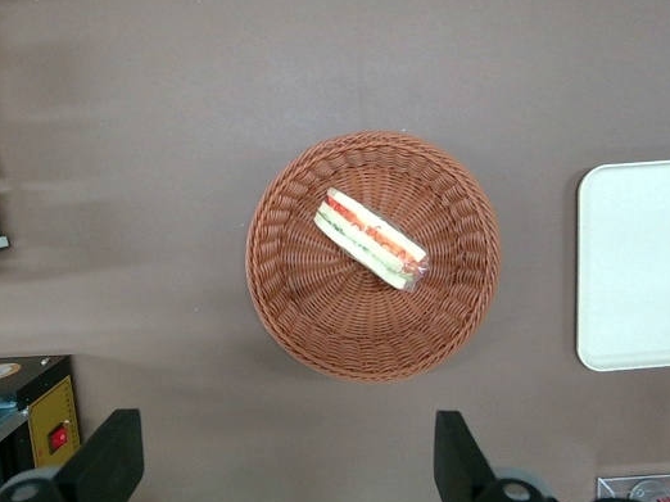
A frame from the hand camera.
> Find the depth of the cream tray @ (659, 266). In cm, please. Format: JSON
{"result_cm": 63.3}
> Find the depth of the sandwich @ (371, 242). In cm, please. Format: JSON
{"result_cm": 52.4}
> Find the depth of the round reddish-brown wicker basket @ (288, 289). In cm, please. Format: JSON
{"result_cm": 61.7}
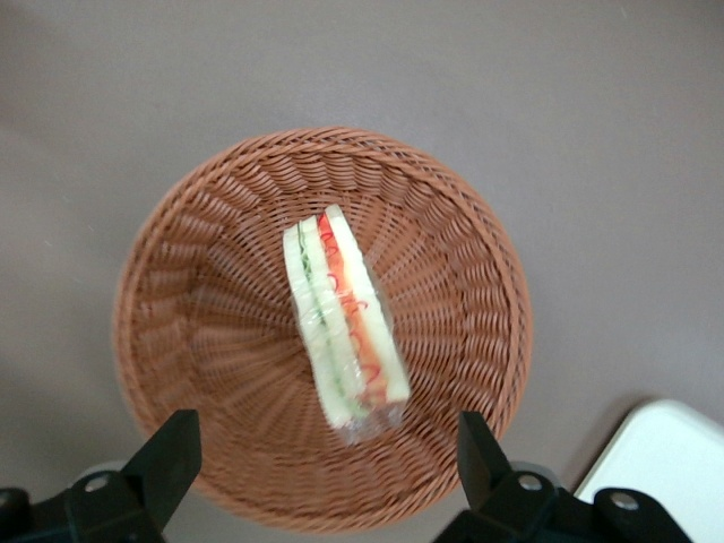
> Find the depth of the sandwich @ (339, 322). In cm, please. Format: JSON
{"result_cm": 25.6}
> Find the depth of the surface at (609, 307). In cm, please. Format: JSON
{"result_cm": 36.5}
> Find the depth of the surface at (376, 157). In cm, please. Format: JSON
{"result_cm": 28.7}
